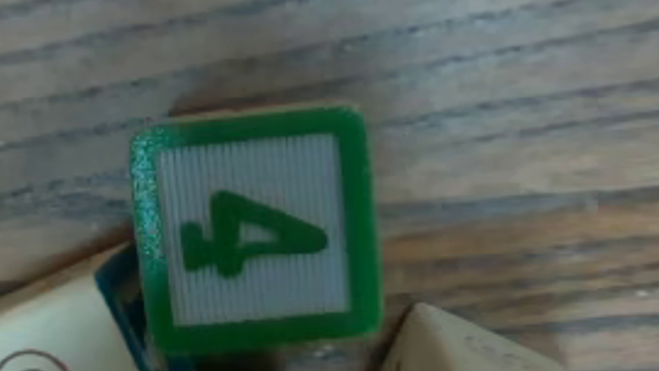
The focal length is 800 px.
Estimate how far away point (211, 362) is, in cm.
13.3
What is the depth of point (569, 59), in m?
0.12
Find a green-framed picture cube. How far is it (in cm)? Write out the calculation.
Pixel: (255, 213)
Edges: (138, 241), (374, 219)
Size in the image = sqrt((374 - 138)^2 + (241 - 219)^2) = 237 px
Real size: about 2.9 cm
Depth = focal length * real size / size in the image = 800 * 2.9 / 237 = 9.8 cm
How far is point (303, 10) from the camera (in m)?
0.12
